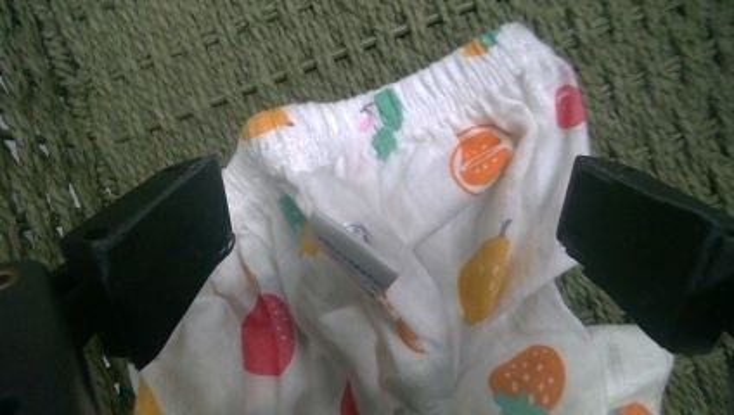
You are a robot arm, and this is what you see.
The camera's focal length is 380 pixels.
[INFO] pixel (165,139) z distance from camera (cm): 14.0
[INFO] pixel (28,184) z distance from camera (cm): 10.9
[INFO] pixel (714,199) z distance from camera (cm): 13.6
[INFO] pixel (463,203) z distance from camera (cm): 12.0
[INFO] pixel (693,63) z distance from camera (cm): 13.3
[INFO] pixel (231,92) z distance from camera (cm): 13.7
